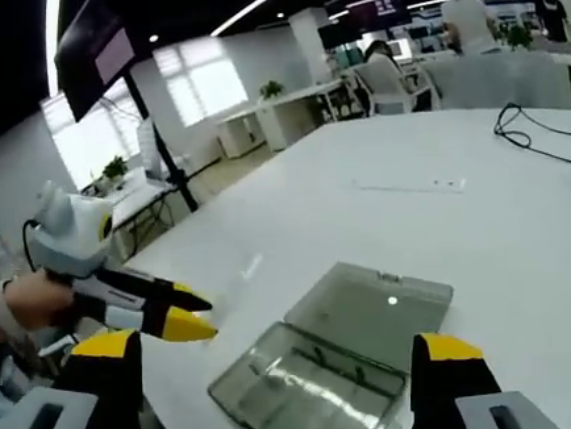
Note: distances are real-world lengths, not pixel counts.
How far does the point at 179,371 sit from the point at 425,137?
0.813 metres

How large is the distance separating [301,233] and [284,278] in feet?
0.400

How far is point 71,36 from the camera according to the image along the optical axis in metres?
0.643

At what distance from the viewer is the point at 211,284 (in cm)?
48.7

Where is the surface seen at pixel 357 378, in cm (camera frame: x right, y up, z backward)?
(7.3, -16.5, -23.9)

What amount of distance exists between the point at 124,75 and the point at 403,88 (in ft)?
5.968

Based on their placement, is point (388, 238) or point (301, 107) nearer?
point (388, 238)

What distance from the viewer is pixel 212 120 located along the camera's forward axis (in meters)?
4.996

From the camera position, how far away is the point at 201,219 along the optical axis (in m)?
0.798

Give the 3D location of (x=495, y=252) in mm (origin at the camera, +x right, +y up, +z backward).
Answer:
(284, -51, -296)

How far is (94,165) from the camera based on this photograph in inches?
148.68

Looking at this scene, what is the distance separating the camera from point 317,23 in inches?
177.94

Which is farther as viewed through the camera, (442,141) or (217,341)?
(442,141)

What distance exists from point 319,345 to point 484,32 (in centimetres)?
235.2

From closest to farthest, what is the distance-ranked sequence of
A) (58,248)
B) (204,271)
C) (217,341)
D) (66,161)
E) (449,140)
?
(58,248), (217,341), (204,271), (449,140), (66,161)

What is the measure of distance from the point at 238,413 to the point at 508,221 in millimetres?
449

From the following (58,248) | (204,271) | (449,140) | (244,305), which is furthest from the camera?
(449,140)

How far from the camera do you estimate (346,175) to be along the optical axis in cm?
68.7

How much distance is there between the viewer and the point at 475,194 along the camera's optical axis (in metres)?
0.416

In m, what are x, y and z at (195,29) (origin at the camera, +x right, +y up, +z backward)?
(-1.742, 3.634, -4.383)

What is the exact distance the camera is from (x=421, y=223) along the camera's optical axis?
418 mm

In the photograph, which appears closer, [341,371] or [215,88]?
[341,371]

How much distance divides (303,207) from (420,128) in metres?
0.514
